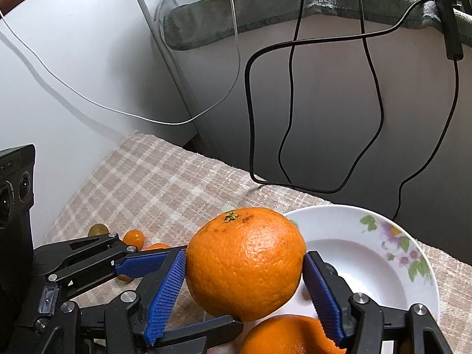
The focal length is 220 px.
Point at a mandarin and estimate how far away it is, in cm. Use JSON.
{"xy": [245, 257], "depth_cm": 10.1}
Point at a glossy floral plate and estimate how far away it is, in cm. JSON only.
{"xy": [379, 259], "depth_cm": 14.7}
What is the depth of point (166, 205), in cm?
26.1
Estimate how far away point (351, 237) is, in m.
0.162
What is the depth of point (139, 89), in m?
0.384
